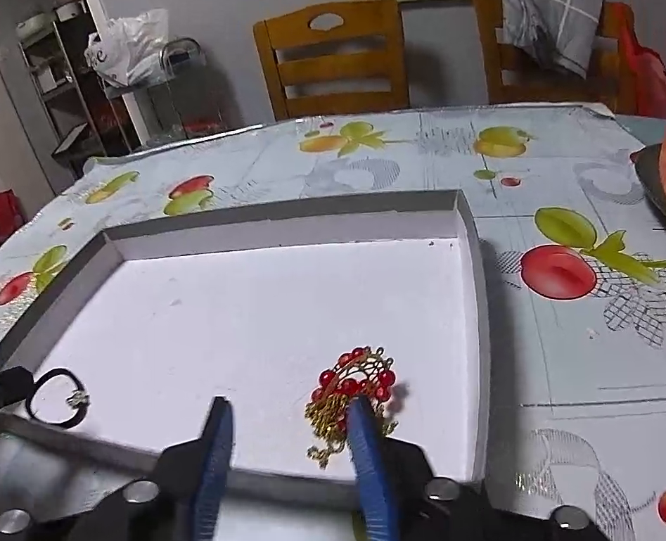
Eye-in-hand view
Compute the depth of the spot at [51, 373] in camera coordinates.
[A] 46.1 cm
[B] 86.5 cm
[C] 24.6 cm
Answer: C
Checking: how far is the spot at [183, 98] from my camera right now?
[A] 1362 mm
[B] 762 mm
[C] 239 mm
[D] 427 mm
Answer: A
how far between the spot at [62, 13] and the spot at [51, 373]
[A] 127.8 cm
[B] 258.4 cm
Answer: B
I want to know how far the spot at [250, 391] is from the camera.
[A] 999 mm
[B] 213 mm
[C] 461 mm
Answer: B
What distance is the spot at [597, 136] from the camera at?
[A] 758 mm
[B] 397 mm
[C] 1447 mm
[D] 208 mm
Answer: B
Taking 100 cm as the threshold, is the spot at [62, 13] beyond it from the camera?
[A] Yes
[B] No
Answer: A
